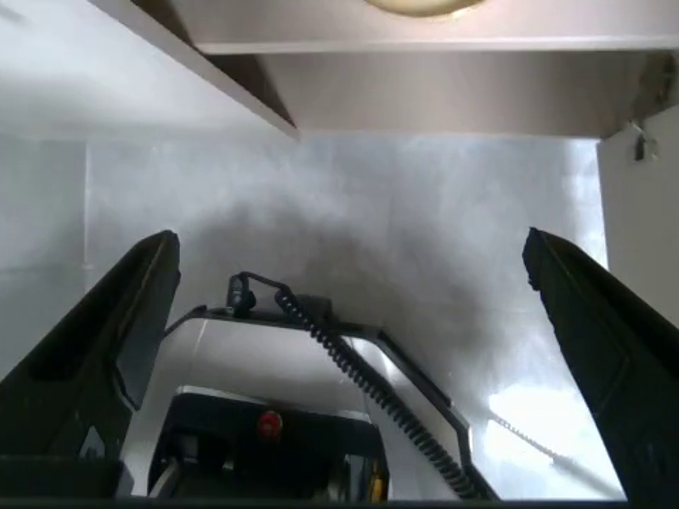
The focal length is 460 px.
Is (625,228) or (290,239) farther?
(290,239)

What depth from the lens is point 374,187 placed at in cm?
74.0

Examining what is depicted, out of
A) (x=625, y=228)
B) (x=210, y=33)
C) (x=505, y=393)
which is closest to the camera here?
(x=210, y=33)

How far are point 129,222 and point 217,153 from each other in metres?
0.21

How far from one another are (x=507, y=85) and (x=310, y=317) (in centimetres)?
34.4

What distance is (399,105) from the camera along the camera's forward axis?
55.6cm

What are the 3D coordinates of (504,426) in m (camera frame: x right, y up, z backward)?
(0.251, -0.262, -0.715)

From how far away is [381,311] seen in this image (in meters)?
0.75

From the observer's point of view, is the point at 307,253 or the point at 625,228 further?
the point at 307,253

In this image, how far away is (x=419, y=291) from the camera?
73.3cm

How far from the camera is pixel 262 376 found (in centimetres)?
54.9

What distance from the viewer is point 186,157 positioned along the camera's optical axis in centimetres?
79.8

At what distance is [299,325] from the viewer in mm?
539

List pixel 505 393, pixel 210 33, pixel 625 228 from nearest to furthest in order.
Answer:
pixel 210 33 < pixel 625 228 < pixel 505 393

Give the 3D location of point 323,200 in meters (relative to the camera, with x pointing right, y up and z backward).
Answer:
(-0.027, 0.089, -0.757)

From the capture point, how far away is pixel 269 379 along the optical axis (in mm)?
548

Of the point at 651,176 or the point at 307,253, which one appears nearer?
the point at 651,176

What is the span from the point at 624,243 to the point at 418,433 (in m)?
0.31

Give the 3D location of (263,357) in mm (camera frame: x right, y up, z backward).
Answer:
(-90, -122, -547)

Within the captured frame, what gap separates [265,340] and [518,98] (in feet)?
1.31

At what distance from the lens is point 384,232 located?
2.428 ft

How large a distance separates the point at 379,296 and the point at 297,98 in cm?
33.1

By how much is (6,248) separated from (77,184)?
173 mm
